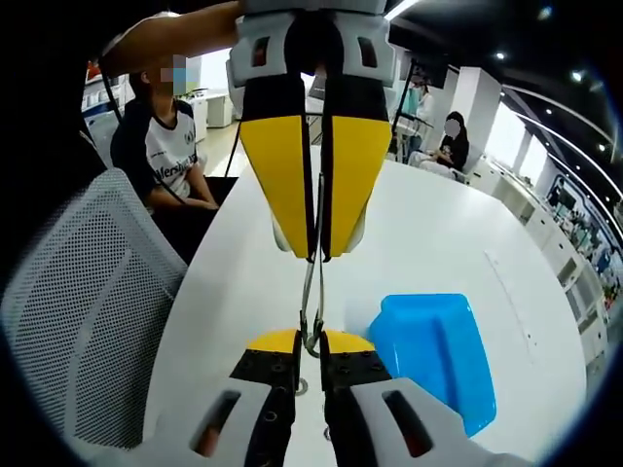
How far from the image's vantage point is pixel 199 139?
8.759 ft

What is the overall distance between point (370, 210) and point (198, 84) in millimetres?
5006

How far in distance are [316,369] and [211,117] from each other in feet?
14.030

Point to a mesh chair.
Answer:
[79, 322]

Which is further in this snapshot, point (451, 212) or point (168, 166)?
point (168, 166)

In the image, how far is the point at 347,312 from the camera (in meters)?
0.223

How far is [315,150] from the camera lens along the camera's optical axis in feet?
2.020

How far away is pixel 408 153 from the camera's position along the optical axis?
2.054m

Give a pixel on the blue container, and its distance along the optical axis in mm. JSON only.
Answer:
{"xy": [433, 351], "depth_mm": 187}

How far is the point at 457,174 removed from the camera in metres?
1.647

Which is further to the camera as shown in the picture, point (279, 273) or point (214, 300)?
point (279, 273)

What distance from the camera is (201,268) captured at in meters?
0.233

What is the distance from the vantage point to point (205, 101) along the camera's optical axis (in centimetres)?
254.5

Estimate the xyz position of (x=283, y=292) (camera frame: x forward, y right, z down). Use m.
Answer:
(0.230, -0.035, 0.063)

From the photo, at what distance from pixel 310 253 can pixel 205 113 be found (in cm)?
380.9

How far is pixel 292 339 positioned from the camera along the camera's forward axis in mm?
91

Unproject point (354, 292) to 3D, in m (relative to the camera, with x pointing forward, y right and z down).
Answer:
(0.246, 0.051, 0.067)

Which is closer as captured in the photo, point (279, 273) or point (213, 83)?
point (279, 273)

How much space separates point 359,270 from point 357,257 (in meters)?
0.025
